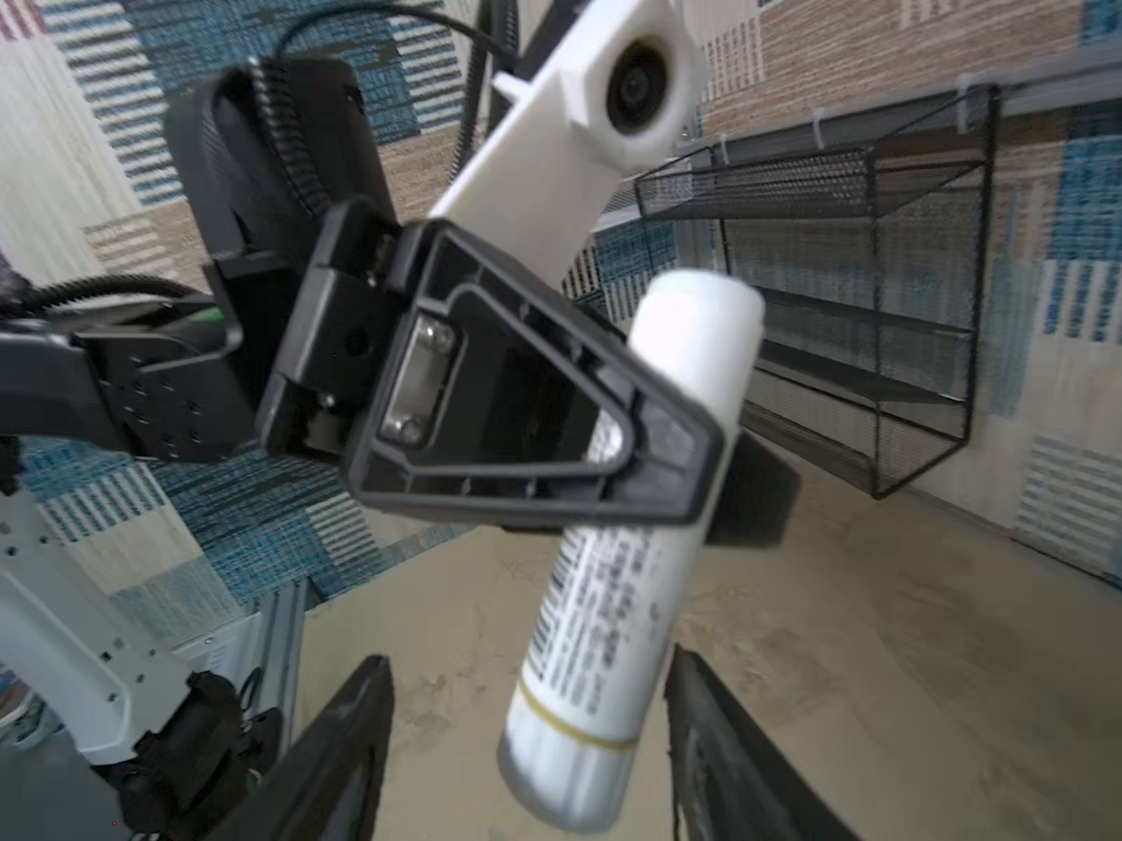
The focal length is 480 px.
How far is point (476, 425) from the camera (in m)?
0.12
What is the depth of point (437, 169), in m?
0.62
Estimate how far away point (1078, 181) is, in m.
0.36
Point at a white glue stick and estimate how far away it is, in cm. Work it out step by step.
Location: (625, 568)
Opposite edges: (570, 529), (692, 567)
Apparent size = √((692 − 570)² + (567 − 529)²) = 128 px
Actual size ≈ 2.2 cm
Depth = focal length × actual size ÷ apparent size = 480 × 2.2 ÷ 128 = 8.2 cm
